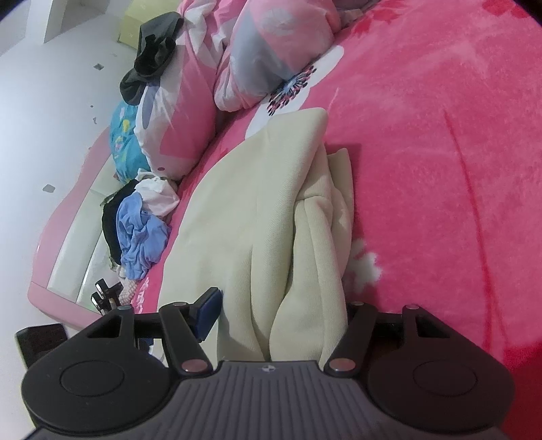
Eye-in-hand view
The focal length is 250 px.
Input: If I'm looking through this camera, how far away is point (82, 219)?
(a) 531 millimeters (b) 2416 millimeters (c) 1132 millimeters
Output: (c) 1132 millimeters
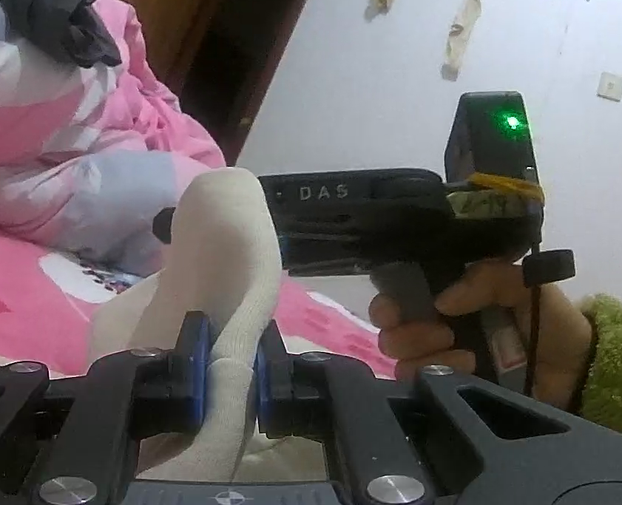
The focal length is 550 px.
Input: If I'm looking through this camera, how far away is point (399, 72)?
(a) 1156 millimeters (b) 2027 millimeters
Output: (b) 2027 millimeters
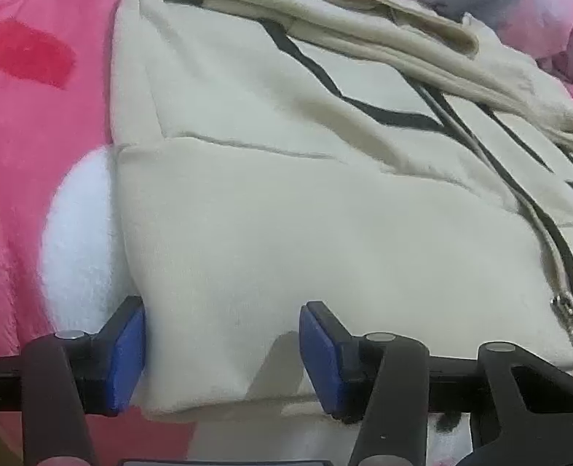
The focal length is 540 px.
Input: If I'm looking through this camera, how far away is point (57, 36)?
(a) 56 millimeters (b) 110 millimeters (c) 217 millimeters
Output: (c) 217 millimeters
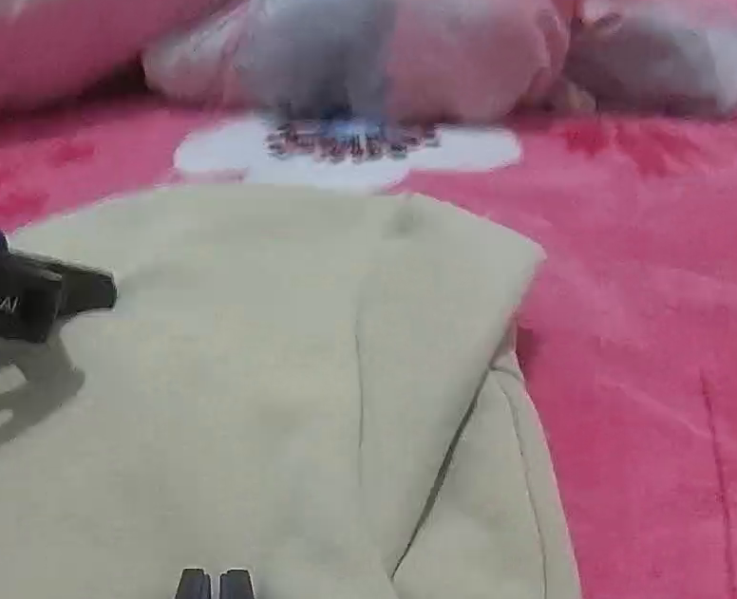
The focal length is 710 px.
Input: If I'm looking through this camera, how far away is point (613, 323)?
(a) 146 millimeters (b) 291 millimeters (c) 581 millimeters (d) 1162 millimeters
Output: (b) 291 millimeters
